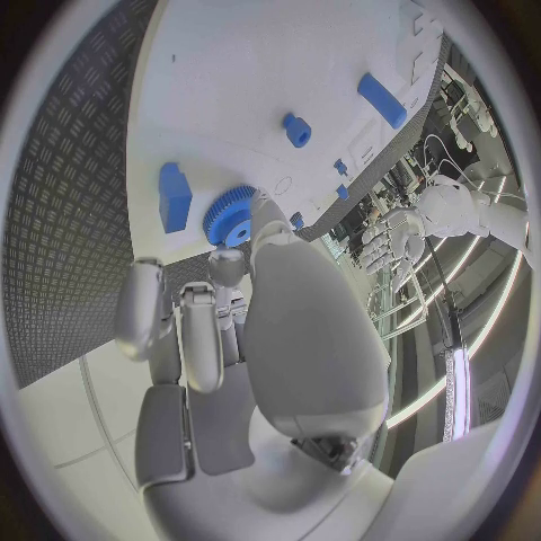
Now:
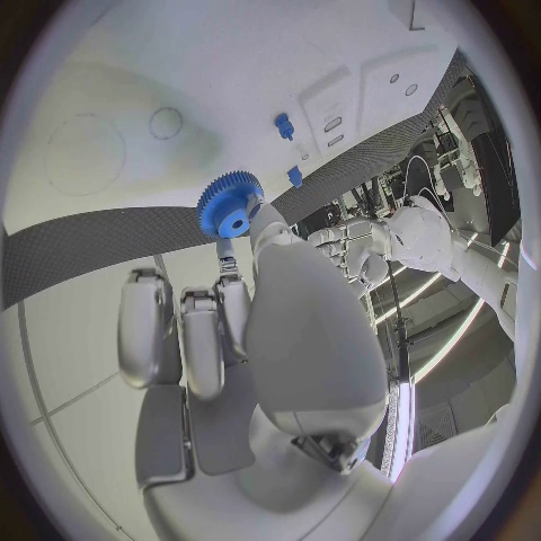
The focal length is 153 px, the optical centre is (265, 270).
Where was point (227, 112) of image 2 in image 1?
[313, 171]
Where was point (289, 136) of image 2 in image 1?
[344, 173]
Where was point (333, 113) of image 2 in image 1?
[367, 146]
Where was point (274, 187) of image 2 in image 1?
[325, 204]
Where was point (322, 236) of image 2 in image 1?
[371, 233]
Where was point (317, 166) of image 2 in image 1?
[355, 177]
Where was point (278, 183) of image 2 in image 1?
[329, 199]
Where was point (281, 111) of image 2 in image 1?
[338, 158]
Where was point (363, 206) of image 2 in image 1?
[393, 191]
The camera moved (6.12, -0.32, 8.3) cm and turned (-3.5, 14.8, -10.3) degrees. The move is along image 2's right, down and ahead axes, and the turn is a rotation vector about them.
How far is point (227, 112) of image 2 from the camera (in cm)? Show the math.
In image 1: (313, 171)
Lens distortion: too large to triangulate
Estimated depth ≈ 9.0 cm
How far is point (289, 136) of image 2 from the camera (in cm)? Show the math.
In image 1: (344, 173)
Lens distortion: too large to triangulate
Estimated depth ≈ 12.2 cm
